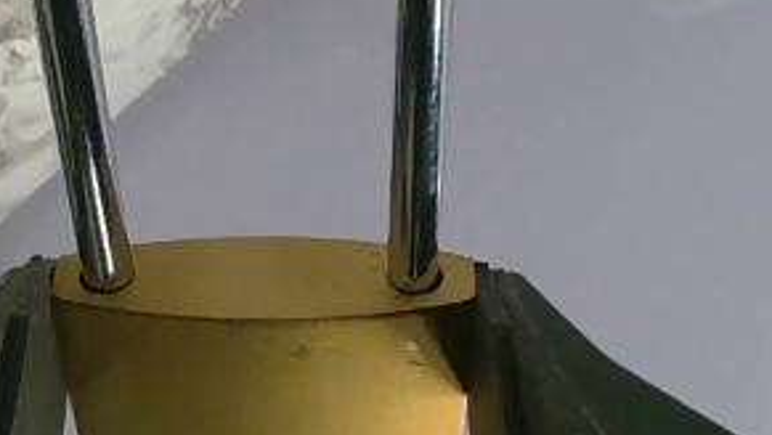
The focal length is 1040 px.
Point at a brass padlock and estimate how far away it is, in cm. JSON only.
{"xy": [258, 391], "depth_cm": 13.1}
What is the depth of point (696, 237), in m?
0.810
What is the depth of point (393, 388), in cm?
13.4
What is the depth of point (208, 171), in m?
0.805
